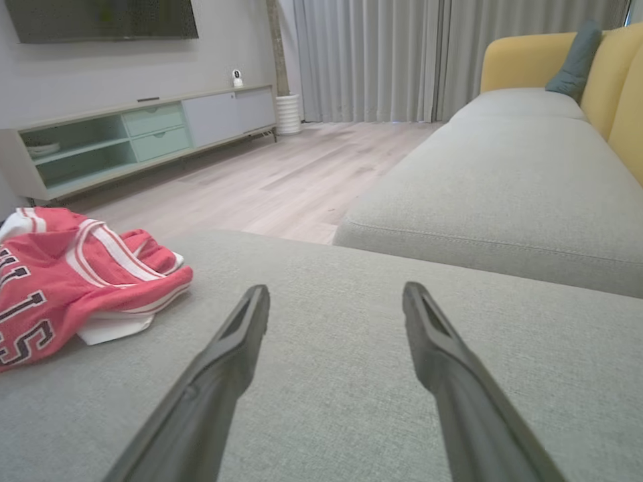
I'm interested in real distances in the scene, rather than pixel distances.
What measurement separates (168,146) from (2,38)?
3.099 feet

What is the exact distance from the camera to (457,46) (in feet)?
10.41

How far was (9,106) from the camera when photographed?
5.921ft

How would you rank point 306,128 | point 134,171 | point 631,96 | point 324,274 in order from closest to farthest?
point 324,274, point 631,96, point 134,171, point 306,128

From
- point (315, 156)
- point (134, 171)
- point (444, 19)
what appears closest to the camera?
point (134, 171)

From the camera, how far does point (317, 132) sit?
11.692 ft

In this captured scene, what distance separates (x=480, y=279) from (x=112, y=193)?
2493 mm

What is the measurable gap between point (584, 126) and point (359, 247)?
1059mm

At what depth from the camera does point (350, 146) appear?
2806 millimetres

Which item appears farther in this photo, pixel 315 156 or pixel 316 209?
pixel 315 156

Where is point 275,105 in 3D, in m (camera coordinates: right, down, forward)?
(-0.436, -1.290, 3.260)

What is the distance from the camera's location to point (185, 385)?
69 millimetres

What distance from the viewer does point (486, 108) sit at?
157.7cm

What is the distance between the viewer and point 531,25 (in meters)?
2.84

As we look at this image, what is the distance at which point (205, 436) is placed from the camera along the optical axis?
62 mm

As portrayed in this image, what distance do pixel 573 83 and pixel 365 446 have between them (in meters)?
2.33

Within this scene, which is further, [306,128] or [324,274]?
[306,128]

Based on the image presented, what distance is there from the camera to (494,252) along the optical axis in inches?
19.84

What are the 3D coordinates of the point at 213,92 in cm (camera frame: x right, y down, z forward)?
(-80.1, -110.3, 254.7)

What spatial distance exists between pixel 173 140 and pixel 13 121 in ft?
2.77

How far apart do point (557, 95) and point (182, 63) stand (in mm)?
2615

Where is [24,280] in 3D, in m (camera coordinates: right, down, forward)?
(-0.278, 0.037, 0.305)

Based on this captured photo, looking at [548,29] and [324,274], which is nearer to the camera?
[324,274]
